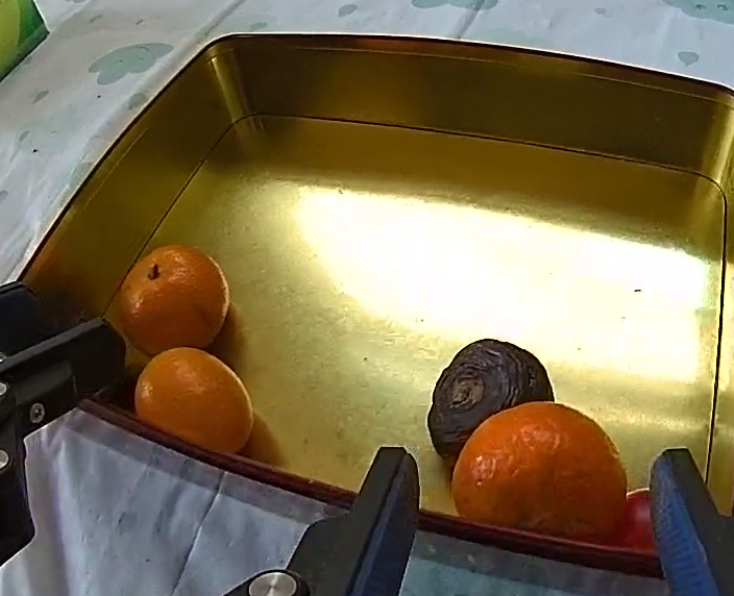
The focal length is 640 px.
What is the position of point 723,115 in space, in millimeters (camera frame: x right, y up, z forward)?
(129, 70, 205)

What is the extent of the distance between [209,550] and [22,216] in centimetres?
22.4

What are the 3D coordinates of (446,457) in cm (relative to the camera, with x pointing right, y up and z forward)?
(2.3, -4.8, 18.8)

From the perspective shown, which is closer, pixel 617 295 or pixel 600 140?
pixel 617 295

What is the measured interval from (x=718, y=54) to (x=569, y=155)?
128 mm

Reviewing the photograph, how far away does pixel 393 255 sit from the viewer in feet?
0.81

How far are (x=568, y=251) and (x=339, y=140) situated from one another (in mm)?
122

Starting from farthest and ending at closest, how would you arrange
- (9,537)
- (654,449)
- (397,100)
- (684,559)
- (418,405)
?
(397,100) > (418,405) > (654,449) > (9,537) > (684,559)

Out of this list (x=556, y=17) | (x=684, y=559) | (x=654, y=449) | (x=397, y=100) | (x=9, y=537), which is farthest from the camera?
(x=556, y=17)

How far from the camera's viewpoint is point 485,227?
0.25 m

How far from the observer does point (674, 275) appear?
216 millimetres

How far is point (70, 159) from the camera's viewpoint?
33.5 cm

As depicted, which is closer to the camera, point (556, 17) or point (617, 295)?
point (617, 295)

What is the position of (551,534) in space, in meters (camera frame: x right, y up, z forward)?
(0.040, -0.055, 0.136)

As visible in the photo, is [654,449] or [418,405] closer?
[654,449]

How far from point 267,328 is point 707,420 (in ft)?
0.52

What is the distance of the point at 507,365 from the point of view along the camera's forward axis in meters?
0.18

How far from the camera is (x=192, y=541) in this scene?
7.68 inches

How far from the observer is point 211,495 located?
0.668 feet

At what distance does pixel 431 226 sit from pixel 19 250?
0.22 m

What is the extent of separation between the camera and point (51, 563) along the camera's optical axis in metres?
0.20

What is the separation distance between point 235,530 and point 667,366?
0.15 meters

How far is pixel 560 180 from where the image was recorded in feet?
0.83
